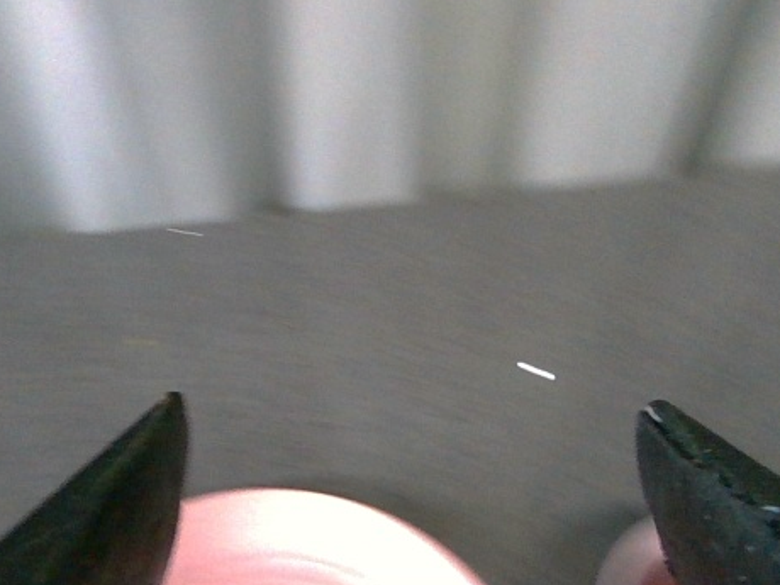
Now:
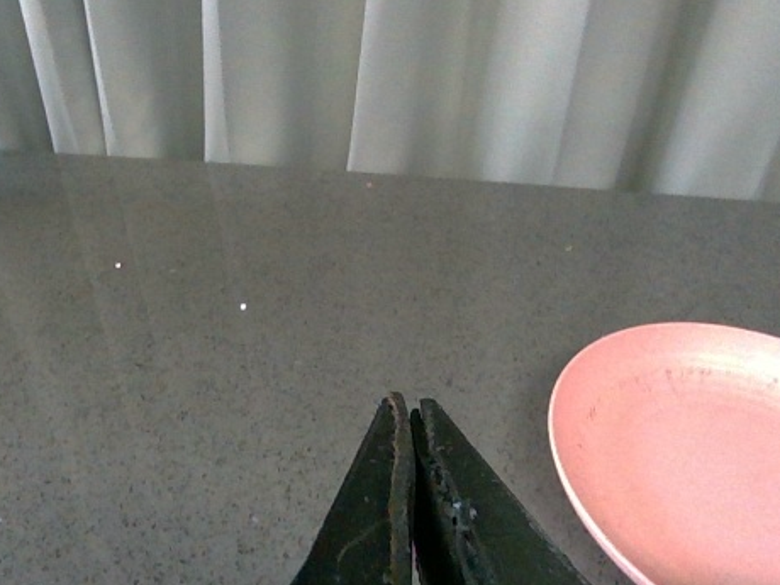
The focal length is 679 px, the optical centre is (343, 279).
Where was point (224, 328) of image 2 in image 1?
out of view
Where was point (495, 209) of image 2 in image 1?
[47, 282]
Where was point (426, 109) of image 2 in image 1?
out of view
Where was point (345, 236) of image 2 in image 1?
out of view
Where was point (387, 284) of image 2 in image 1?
out of view
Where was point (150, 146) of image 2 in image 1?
out of view
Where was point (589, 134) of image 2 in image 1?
[157, 160]
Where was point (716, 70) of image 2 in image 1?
[285, 63]
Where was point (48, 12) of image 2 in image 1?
out of view
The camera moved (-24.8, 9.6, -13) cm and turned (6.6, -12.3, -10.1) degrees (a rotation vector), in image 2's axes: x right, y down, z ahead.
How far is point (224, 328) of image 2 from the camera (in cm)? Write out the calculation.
In image 1: out of view, so can't triangulate
Estimated depth ~ 48.6 cm
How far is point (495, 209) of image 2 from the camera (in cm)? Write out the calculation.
In image 1: (47, 282)
Lens distortion: small
With the camera's turn undone = (47, 282) rotated by (-6.6, 12.3, 10.1) degrees = (204, 321)
Disparity in x = 204 - 495 = -291 px
Pixels from centre = 204 - 343 = -139 px
Depth = (focal length * move right - pixels from centre * move ahead) / disparity = (679 * (-24.8) - (-139) * (-13)) / (-291) = (-16839.2 - 1807) / (-291) = -18646.2 / (-291) = 64.1 cm
